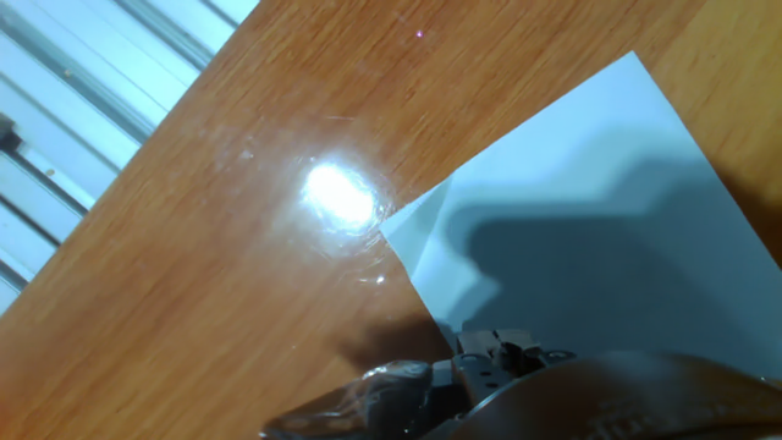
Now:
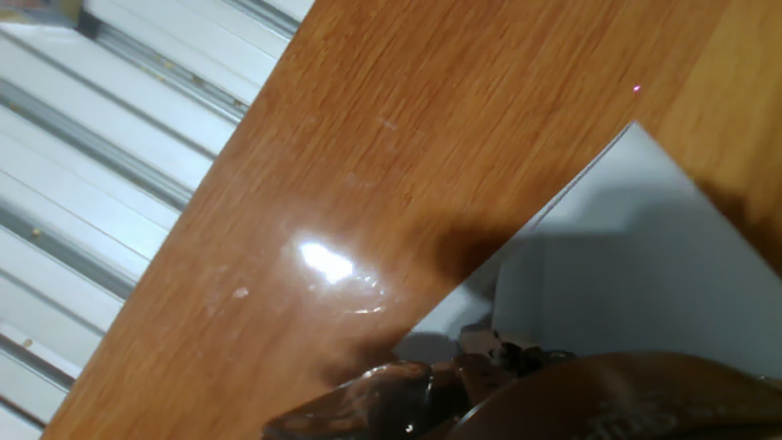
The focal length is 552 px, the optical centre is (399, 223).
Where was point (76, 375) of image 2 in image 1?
[87, 205]
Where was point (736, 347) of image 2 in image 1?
[687, 275]
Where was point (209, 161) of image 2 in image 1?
[232, 29]
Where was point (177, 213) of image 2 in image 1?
[197, 72]
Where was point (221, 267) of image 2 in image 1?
[231, 128]
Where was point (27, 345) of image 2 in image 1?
[46, 171]
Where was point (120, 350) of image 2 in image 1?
[130, 188]
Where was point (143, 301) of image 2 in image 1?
[156, 148]
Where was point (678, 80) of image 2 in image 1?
[682, 20]
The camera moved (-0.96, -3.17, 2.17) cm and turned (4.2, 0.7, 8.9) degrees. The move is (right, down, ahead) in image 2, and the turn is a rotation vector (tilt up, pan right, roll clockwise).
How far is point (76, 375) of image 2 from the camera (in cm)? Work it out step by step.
Same point in image 1: (87, 205)
Lens distortion: small
Corrected for the turn = (87, 205) rotated by (-4.2, -0.7, -8.9) degrees = (81, 295)
Disparity in y = 295 - 375 = -80 px
Pixels from centre = 295 - 223 = 72 px
Depth = (focal length * move down - pixels from centre * move ahead) / disparity = (552 * (-3.17) - 72 * 2.17) / (-80) = (-1749.84 - 156.24) / (-80) = -1906.08 / (-80) = 23.8 cm
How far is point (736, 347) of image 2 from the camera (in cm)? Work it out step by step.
Same point in image 1: (687, 275)
Lens distortion: small
Corrected for the turn = (687, 275) rotated by (-4.2, -0.7, -8.9) degrees = (688, 271)
Disparity in y = 271 - 347 = -76 px
Pixels from centre = 271 - 223 = 48 px
Depth = (focal length * move down - pixels from centre * move ahead) / disparity = (552 * (-3.17) - 48 * 2.17) / (-76) = (-1749.84 - 104.16) / (-76) = -1854 / (-76) = 24.4 cm
